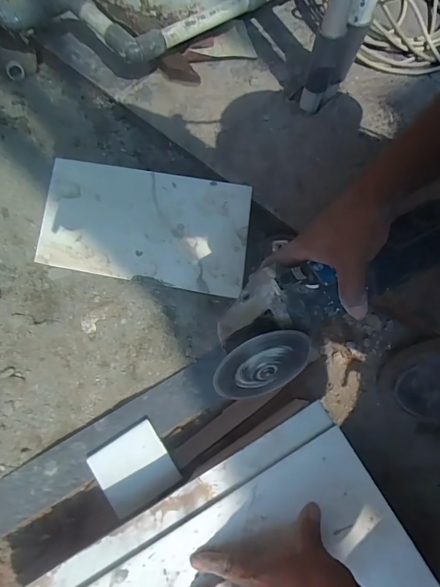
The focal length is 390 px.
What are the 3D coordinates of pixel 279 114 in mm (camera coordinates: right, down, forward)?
(98, -295, 644)

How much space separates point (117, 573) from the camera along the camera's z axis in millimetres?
394

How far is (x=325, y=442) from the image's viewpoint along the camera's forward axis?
1.410 feet

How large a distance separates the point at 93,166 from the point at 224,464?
1.456ft

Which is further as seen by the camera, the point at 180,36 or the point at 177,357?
the point at 180,36

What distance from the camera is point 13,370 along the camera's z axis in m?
0.536

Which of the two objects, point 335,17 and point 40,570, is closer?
point 40,570

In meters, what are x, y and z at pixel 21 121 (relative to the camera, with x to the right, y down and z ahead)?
(-0.302, -0.262, 0.594)

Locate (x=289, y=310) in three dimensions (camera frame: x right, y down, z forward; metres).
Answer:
(0.061, 0.015, 0.345)

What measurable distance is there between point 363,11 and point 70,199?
1.569 feet

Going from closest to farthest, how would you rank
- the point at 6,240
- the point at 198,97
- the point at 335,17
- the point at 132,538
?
1. the point at 132,538
2. the point at 335,17
3. the point at 6,240
4. the point at 198,97

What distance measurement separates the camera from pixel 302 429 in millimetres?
437

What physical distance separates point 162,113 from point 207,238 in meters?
0.252

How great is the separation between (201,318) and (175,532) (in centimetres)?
25.3

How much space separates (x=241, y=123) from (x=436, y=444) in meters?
0.549

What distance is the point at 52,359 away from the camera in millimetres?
542

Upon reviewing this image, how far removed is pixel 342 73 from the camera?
615 millimetres

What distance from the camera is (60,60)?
0.706 m

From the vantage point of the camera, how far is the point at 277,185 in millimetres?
594

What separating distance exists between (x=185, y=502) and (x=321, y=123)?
58.4 cm

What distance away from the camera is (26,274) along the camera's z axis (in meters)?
0.571

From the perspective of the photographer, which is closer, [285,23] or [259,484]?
[259,484]

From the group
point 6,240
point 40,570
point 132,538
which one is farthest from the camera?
point 6,240
